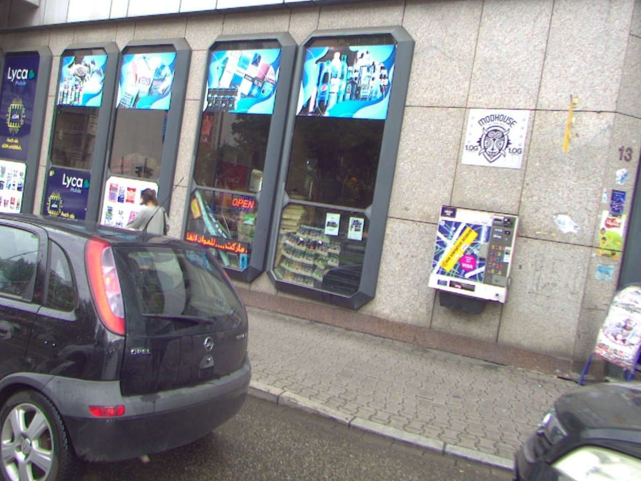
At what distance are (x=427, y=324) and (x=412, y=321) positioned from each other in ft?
0.66

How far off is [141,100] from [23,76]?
393 centimetres

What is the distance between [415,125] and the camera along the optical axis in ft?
25.2

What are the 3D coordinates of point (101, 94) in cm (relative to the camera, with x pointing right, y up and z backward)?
(-438, 281, -1036)

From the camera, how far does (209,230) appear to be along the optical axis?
916cm

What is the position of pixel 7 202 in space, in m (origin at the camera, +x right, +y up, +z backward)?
(-7.15, 0.83, -11.63)

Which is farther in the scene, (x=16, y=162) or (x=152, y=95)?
(x=16, y=162)

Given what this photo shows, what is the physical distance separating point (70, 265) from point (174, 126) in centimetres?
720

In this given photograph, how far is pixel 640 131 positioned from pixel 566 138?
31.4 inches

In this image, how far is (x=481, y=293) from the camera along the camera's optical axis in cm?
700

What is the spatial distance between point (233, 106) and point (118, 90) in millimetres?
2807

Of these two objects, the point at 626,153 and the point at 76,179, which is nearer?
the point at 626,153

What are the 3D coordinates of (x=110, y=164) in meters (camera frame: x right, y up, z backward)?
(-4.10, 1.44, -10.18)

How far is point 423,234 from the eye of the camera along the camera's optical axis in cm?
759

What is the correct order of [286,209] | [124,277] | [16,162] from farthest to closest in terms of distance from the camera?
[16,162], [286,209], [124,277]

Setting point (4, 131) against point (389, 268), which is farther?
point (4, 131)

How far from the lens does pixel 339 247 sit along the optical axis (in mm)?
8043

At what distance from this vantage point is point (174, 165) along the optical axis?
9.50 meters

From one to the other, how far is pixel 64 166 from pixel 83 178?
0.69 m

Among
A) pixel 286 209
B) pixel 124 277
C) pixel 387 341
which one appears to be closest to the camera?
pixel 124 277

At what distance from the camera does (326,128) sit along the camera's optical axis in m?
17.5

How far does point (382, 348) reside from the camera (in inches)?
287

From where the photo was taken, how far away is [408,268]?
25.2ft
